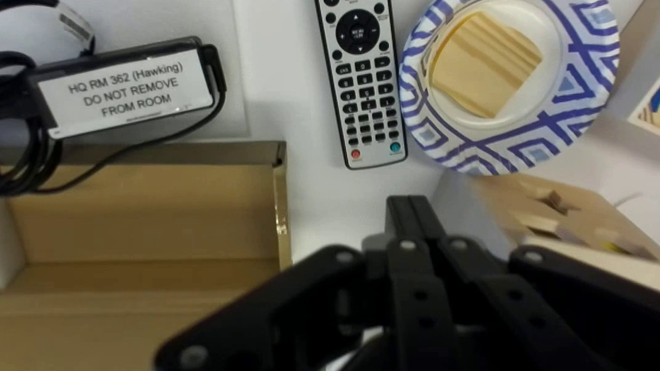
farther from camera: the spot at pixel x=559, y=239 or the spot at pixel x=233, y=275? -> the spot at pixel x=233, y=275
